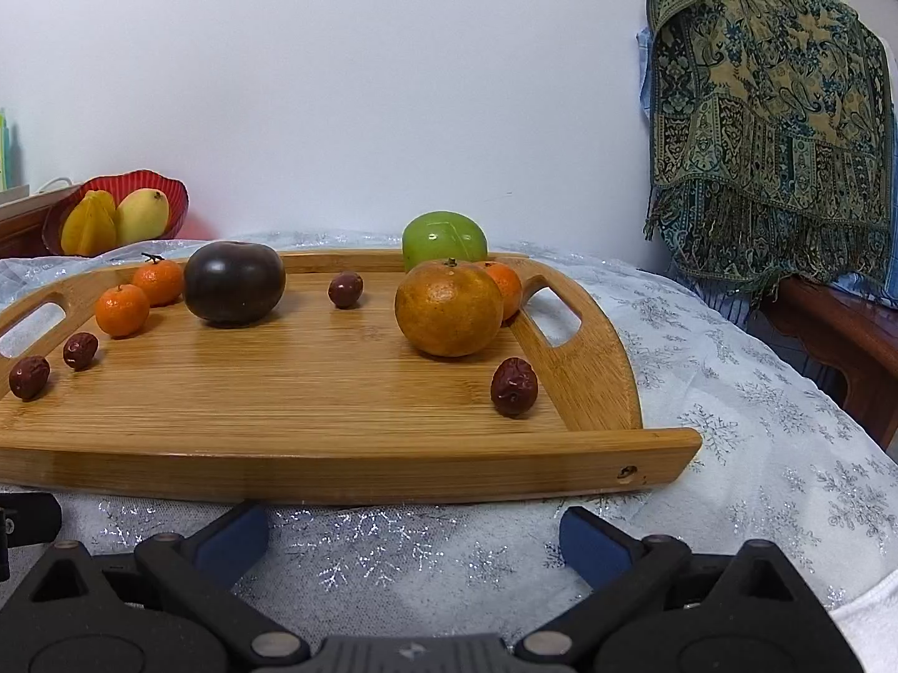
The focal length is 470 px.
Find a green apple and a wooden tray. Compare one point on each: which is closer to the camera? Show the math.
Green apple: at (438, 235), depth ≈ 28.2 cm
Wooden tray: at (317, 404), depth ≈ 19.8 cm
Depths: 19.8 < 28.2
Answer: wooden tray
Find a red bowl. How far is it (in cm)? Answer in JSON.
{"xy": [143, 179], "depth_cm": 56.2}
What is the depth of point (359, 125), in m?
0.599
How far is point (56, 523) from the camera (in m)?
0.130
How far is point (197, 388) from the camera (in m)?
0.204
